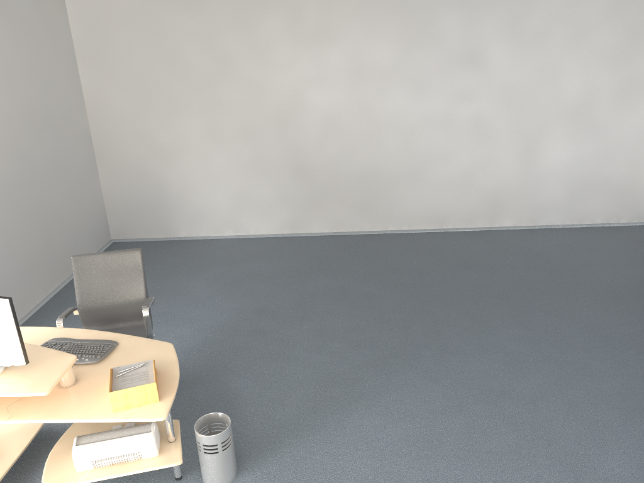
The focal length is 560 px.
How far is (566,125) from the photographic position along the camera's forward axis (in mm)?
6591

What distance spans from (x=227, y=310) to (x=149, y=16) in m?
3.55

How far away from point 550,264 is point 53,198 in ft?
17.6

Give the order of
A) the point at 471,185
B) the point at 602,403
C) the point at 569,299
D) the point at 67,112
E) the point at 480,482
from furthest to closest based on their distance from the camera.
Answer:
1. the point at 471,185
2. the point at 67,112
3. the point at 569,299
4. the point at 602,403
5. the point at 480,482

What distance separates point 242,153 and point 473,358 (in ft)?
12.7

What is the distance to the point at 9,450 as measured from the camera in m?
3.43

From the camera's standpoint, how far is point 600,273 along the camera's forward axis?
5.70 meters

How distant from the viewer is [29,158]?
5.54 metres

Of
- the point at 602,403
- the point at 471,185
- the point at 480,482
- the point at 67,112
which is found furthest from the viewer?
the point at 471,185

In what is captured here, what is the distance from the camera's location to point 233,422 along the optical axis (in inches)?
149

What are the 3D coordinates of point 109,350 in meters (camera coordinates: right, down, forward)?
(-1.25, 0.64, 3.29)

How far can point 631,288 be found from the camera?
535cm

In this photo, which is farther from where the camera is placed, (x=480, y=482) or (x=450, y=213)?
(x=450, y=213)

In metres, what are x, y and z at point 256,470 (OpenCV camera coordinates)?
(-0.40, 1.38, 3.36)

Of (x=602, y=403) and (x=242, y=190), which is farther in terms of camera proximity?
(x=242, y=190)

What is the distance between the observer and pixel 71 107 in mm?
6410

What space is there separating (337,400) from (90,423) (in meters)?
1.62

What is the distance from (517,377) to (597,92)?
3994mm

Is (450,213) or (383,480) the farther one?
(450,213)

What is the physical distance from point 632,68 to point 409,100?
253 cm

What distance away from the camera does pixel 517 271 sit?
584 centimetres

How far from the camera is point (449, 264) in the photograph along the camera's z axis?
20.0 ft

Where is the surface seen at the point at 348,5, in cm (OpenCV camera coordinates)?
(29, -263, 623)
